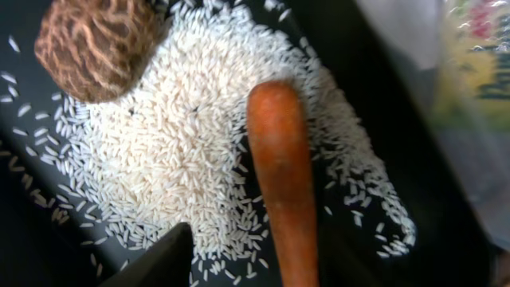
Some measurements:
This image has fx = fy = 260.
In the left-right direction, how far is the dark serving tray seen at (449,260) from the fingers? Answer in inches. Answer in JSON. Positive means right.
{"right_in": 4.4}
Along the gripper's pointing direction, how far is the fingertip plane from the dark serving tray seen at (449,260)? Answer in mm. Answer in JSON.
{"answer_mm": 32}
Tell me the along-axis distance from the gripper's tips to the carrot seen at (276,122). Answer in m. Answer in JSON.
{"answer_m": 0.033}
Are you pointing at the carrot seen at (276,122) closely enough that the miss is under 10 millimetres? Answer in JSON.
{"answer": false}
